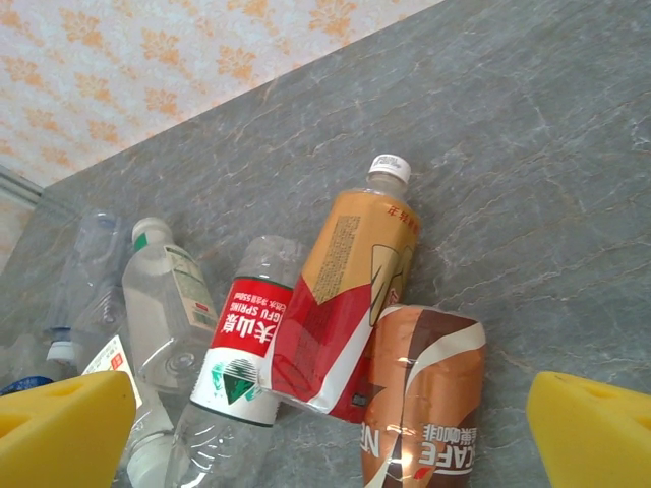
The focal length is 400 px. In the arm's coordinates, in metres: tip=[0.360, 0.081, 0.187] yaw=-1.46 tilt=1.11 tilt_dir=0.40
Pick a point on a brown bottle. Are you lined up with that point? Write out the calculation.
Brown bottle: at (423, 407)
Going straight down, the gripper lands at: (467, 443)
Gap right in the image: about -0.014 m
Gap up in the image: about 0.016 m
Image right, in the arm's axes = (cos(yaw), sin(yaw)) = (cos(-1.46), sin(-1.46)) = (0.111, -0.994)
Image up, in the arm's axes = (-sin(yaw), cos(yaw)) = (0.994, 0.111)
Move = gap right * image right + gap up * image up = -0.014 * (0.111, -0.994) + 0.016 * (0.994, 0.111) = (0.014, 0.016) m
New position = tip + move = (0.360, 0.081) + (0.014, 0.016) = (0.374, 0.097) m
Distance to move = sqrt(0.014^2 + 0.016^2) = 0.021 m
Lined up (within 0.02 m)? 0.021 >= 0.02, so no
